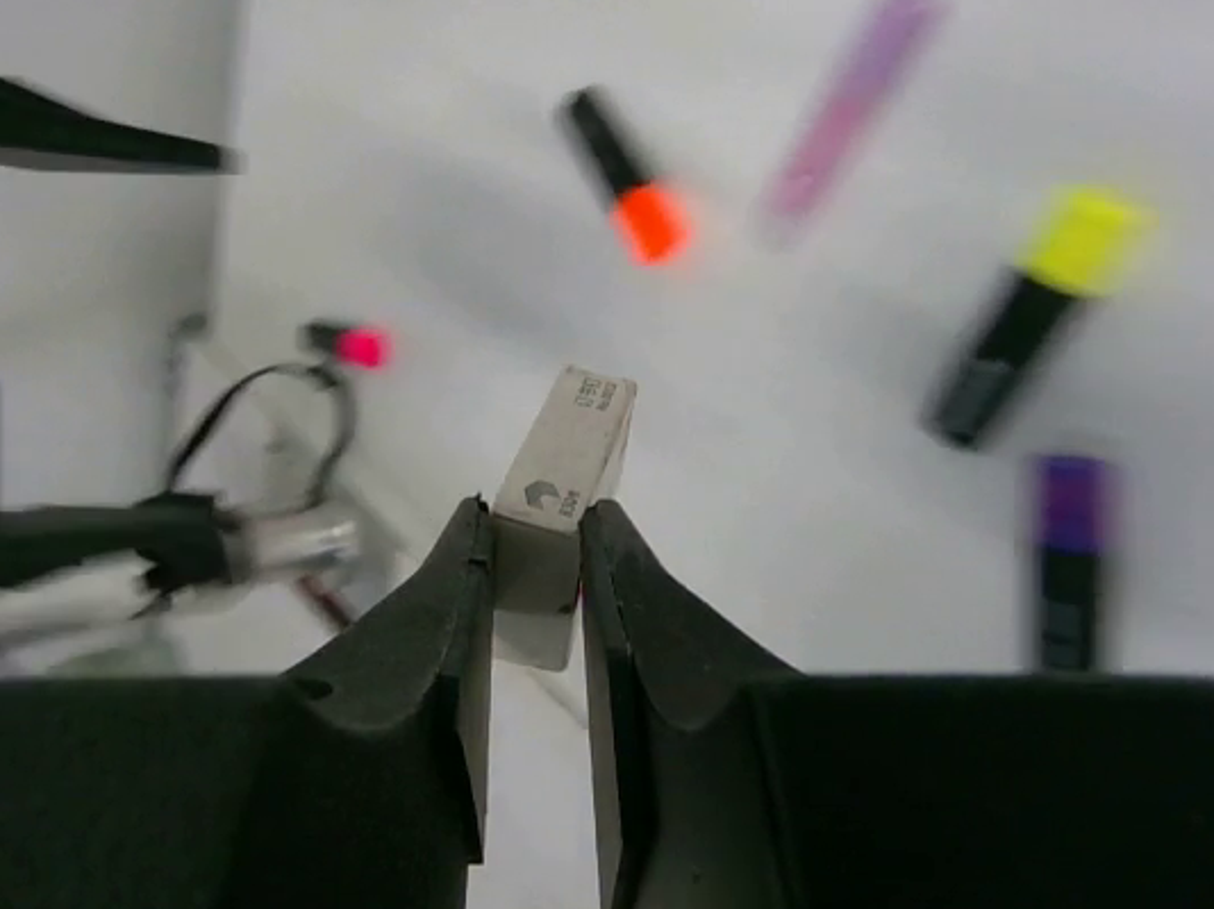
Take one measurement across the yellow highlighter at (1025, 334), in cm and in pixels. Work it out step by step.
Real size ≈ 10.5 cm
Endpoints: (953, 444), (1117, 196)
Apparent size = √((1117 - 953)² + (444 - 196)²) = 297 px
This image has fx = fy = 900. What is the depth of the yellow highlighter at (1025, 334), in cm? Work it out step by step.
Distance from the camera = focal length · real size / apparent size = 900 · 10.5 / 297 = 31.8 cm
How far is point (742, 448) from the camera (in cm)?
43.4
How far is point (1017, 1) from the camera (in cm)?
32.7
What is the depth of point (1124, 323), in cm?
31.2
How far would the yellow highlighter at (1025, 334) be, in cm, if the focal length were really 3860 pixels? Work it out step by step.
Distance from the camera = focal length · real size / apparent size = 3860 · 10.5 / 297 = 136.5 cm
